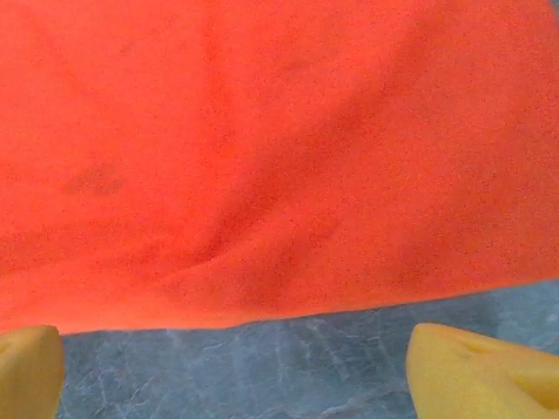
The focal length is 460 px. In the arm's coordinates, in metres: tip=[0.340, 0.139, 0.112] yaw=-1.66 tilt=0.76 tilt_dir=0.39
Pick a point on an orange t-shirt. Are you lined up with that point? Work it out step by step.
Orange t-shirt: pixel (148, 112)
Spot straight below the gripper: (331, 308)
Offset right in the image ≈ -0.085 m
Offset up in the image ≈ 0.091 m
Image right, in the arm's axes = (cos(yaw), sin(yaw)) = (cos(-1.66), sin(-1.66)) = (-0.089, -0.996)
Image up, in the arm's axes = (-sin(yaw), cos(yaw)) = (0.996, -0.089)
Move = offset right × image right + offset up × image up = -0.085 × (-0.089, -0.996) + 0.091 × (0.996, -0.089) = (0.098, 0.077) m
Target = tip + move = (0.340, 0.139) + (0.098, 0.077) = (0.438, 0.216) m
Length of the move = √(0.098² + 0.077²) = 0.125 m
Lined up (within 0.02 m)? 0.125 ≥ 0.02, so no
